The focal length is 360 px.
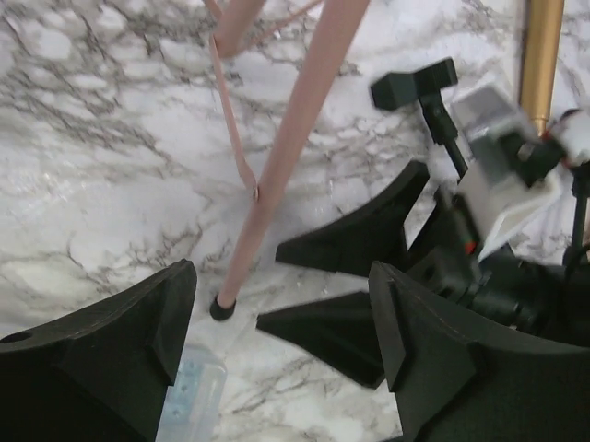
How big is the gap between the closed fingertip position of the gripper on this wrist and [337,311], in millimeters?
60

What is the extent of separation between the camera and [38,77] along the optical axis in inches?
9.79

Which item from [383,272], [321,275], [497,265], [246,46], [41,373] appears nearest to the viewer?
[41,373]

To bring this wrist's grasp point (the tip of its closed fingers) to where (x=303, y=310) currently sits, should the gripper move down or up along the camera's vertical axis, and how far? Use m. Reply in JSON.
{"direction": "down", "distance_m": 0.030}

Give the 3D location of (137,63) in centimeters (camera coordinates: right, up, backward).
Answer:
(-12.2, 12.4, -27.3)

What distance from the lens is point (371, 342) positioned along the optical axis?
20.2cm

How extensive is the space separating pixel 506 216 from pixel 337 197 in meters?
0.188

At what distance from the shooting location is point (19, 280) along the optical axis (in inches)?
9.76

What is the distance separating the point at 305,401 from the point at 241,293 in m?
0.126

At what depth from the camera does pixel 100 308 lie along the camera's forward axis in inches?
3.67

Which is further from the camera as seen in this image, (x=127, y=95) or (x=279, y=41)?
(x=279, y=41)

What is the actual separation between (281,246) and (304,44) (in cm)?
19.0

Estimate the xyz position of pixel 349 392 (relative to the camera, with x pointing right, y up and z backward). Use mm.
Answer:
(52, -167, -359)

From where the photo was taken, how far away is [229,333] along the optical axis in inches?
12.14

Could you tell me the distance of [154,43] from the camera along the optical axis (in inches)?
10.94

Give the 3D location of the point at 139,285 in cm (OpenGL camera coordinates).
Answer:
(-4.9, -1.9, -11.2)

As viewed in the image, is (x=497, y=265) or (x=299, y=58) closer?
(x=497, y=265)

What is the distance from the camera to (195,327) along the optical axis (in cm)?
29.7

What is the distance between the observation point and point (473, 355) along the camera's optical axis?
0.209ft

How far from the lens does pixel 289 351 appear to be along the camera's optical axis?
332 millimetres

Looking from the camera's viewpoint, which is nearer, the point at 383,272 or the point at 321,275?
the point at 383,272

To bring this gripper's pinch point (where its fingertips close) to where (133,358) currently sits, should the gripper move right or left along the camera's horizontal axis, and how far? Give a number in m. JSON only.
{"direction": "left", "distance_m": 0.036}

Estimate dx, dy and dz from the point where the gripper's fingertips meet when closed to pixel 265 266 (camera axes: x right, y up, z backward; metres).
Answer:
(-0.022, -0.017, -0.171)

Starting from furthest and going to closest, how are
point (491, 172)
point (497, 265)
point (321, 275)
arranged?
point (321, 275) → point (497, 265) → point (491, 172)

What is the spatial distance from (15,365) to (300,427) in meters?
0.335

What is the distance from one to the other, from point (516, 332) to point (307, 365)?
28.5cm

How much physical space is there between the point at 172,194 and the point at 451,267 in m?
0.214
